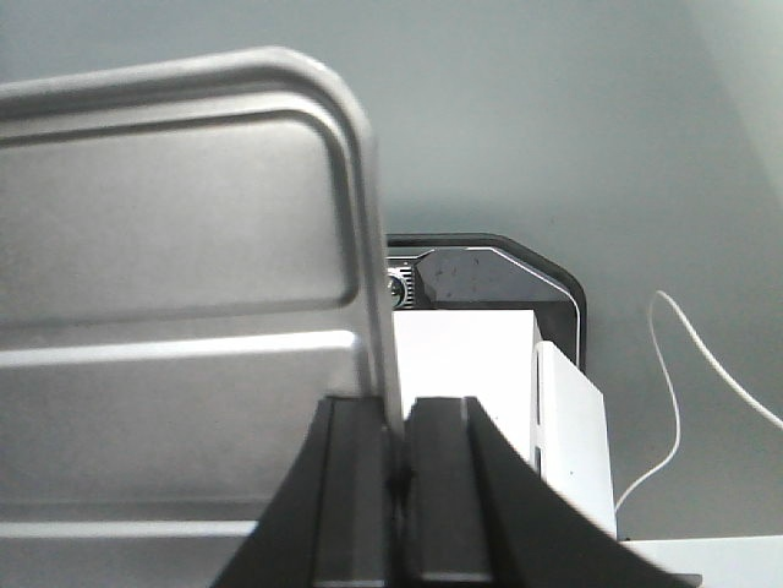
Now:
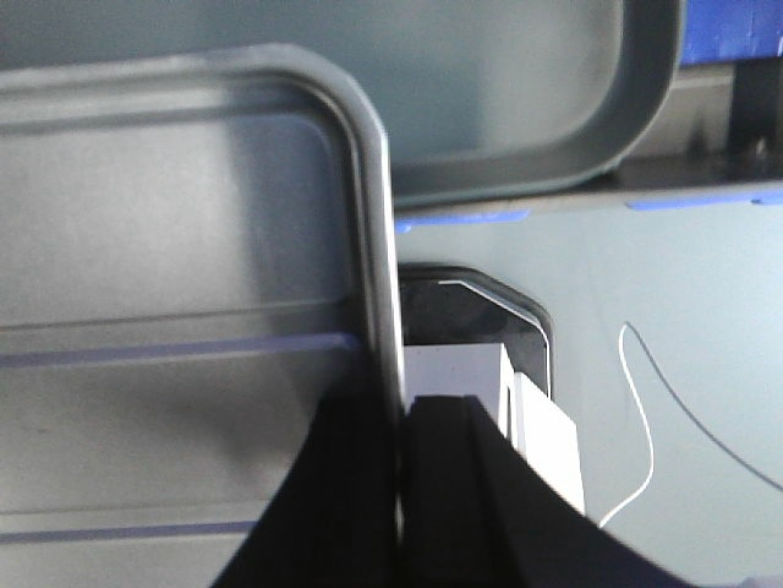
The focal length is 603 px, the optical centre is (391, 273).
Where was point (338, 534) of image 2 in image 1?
on the gripper
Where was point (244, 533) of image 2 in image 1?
hidden
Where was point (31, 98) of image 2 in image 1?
[148, 130]
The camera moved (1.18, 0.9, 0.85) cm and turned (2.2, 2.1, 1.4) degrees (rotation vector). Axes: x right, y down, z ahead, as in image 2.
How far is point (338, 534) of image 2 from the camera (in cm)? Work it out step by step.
In image 1: it moves with the camera, so can't triangulate
Depth ≈ 7.3 cm
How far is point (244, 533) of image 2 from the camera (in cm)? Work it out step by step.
In image 1: hidden, so can't triangulate
Depth ≈ 12.7 cm
